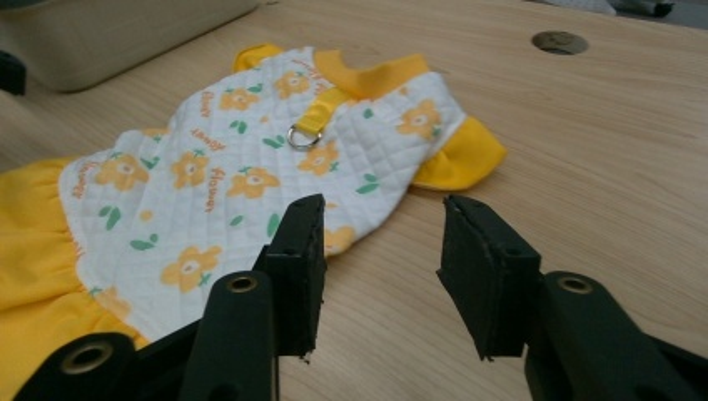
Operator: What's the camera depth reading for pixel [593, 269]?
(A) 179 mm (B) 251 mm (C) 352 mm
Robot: (A) 179 mm
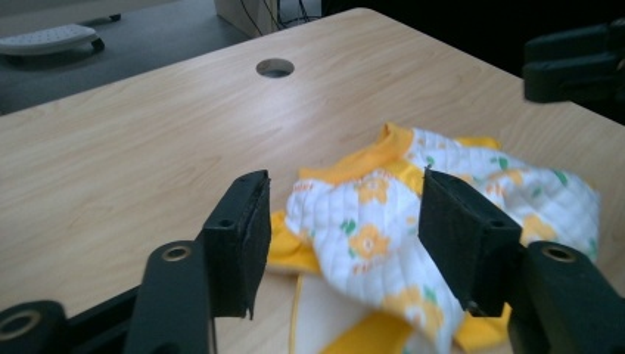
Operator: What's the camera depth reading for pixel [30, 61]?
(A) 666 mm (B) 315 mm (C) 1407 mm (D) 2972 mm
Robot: (C) 1407 mm
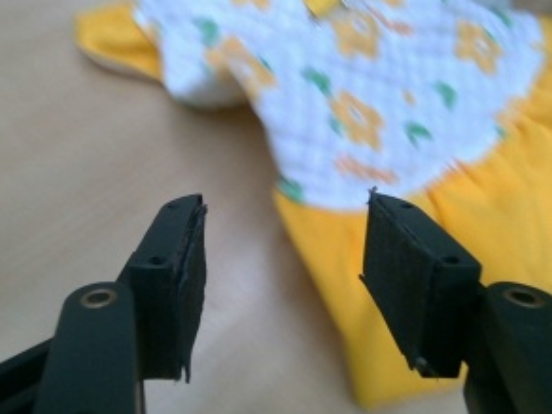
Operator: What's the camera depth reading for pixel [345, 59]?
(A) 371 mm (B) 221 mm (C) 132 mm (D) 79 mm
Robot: (B) 221 mm
